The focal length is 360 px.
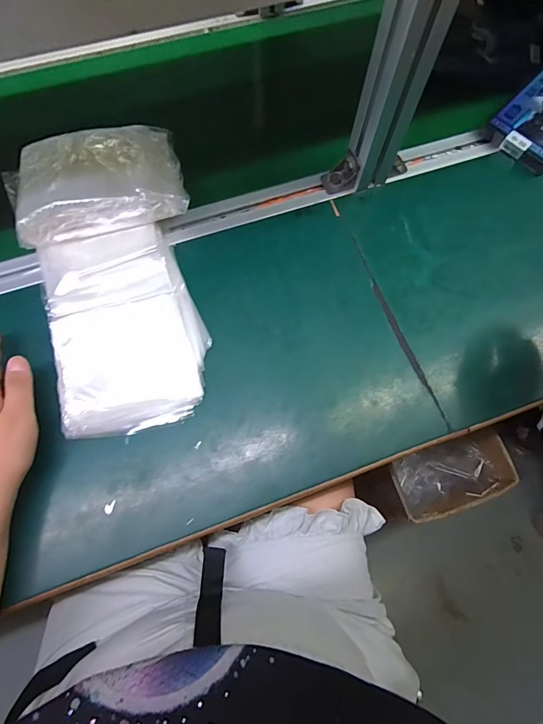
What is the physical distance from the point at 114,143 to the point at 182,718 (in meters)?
0.498

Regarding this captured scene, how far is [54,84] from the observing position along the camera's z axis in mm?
488

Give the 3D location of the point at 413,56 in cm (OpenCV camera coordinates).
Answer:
(11.7, -25.4, 29.9)

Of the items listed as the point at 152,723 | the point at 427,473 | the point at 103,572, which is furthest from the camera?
the point at 427,473

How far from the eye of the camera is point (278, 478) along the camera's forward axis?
335mm

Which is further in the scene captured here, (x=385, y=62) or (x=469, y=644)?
(x=469, y=644)

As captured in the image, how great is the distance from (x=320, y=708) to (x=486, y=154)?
0.584m

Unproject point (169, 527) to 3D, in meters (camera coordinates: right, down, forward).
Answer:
(-0.090, 0.146, 0.319)

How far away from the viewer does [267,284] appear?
398mm

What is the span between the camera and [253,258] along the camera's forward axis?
407mm

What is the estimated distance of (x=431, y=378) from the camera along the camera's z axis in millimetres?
367

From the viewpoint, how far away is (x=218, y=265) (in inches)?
15.74

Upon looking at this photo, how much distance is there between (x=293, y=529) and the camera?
429 mm

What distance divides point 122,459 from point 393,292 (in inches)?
12.72

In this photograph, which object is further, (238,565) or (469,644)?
(469,644)

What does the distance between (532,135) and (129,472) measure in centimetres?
59.8

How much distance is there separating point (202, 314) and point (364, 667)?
1.273 ft

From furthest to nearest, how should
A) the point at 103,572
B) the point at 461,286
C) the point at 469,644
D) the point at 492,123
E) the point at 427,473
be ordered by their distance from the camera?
the point at 469,644
the point at 427,473
the point at 492,123
the point at 461,286
the point at 103,572

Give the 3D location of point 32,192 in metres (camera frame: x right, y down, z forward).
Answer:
(-0.238, -0.169, 0.358)

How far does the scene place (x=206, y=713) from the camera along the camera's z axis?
0.649 feet

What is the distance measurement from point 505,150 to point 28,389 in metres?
0.609

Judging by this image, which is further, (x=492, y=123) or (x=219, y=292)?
(x=492, y=123)

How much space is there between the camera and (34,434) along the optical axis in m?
0.312
